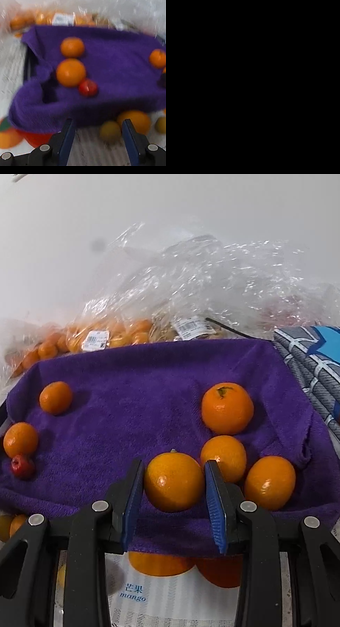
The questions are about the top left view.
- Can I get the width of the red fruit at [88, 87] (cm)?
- It measures about 2.2 cm.
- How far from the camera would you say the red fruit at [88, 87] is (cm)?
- Close to 16.5 cm.
